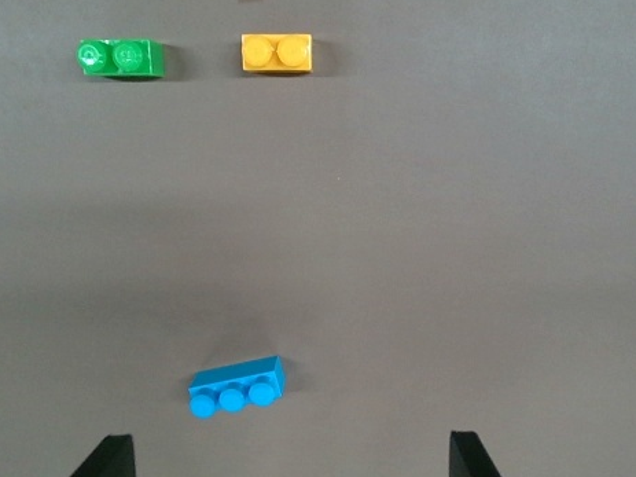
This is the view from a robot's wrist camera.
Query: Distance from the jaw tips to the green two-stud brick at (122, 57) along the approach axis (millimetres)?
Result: That'd be 325 mm.
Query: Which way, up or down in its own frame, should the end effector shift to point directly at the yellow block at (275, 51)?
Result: Shift up.
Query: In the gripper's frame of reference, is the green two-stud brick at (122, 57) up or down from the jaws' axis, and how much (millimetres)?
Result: It's 198 mm up.
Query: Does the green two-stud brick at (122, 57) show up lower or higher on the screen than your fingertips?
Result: The green two-stud brick at (122, 57) is higher in the image.
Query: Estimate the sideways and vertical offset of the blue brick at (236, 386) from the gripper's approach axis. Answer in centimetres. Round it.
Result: Go 9 cm to the left and 13 cm down.
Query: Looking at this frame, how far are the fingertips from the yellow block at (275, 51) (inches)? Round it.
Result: Around 15 in to the yellow block at (275, 51).
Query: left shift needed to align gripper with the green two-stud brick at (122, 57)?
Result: Yes
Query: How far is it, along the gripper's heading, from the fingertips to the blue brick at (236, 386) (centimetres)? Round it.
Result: It's 39 cm.
